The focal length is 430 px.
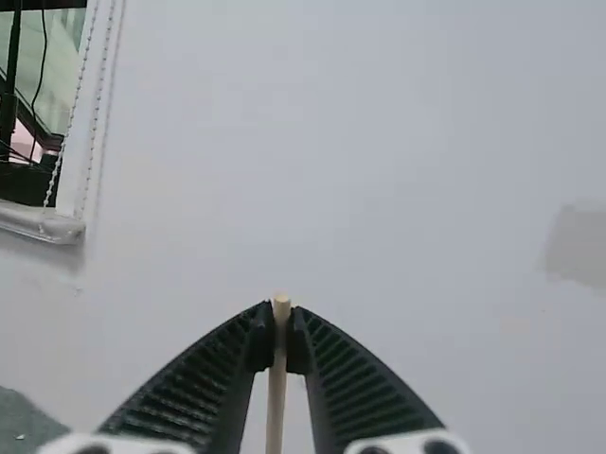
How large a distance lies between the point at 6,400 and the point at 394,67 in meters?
0.645

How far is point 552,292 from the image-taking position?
13.22 inches

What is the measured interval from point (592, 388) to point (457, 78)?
0.874 ft

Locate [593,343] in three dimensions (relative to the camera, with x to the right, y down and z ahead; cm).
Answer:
(21.3, 8.8, 32.4)

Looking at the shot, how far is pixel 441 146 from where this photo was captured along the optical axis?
1.209 ft

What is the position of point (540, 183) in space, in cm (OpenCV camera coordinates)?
(17.9, -3.4, 33.7)

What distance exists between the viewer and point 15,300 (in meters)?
0.593

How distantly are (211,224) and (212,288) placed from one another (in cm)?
7.1

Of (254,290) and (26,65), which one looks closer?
(254,290)

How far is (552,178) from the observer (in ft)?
1.091

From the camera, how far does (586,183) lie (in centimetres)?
32.3

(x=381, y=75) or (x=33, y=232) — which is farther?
(x=33, y=232)

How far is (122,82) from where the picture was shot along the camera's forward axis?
51.6 centimetres

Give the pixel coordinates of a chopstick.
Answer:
[276, 406]

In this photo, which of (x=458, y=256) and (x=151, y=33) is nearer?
(x=458, y=256)

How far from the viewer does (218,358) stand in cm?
9.6

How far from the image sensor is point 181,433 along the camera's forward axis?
0.077m

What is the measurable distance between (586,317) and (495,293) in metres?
0.065
